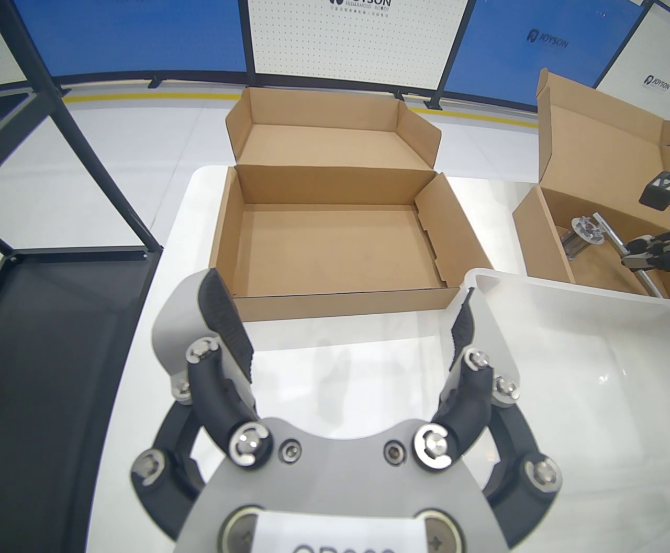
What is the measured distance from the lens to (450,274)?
1.140ft

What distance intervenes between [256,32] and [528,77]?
2.103 metres

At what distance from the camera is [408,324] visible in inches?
12.68

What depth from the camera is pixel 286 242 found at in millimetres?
373

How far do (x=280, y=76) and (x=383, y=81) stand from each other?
75.1 centimetres

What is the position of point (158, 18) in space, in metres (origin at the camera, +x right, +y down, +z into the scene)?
(-1.014, -1.557, 1.337)

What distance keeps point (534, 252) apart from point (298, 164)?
0.392 meters

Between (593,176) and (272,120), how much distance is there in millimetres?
614

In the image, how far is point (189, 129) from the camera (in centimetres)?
149.8

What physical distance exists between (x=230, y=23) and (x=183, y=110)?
1.950 ft

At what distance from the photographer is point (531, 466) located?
0.205 ft

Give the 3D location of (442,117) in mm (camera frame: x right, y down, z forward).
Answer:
(919, -1283, 1942)

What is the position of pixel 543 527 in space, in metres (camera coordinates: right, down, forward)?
(0.217, 0.250, 0.217)

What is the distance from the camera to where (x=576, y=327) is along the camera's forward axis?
13.39 inches

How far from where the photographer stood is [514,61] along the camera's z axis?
5.743ft

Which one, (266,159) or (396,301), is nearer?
(396,301)

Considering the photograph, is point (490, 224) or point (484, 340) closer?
point (484, 340)

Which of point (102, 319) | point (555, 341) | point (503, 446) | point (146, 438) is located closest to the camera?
point (503, 446)

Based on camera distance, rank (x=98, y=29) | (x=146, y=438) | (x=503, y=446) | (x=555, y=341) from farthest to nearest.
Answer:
(x=98, y=29) → (x=555, y=341) → (x=146, y=438) → (x=503, y=446)

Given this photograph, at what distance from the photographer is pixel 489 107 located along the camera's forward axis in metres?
2.062

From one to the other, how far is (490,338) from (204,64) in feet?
7.282

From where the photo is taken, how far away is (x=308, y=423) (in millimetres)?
253

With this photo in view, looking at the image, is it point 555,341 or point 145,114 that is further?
point 145,114
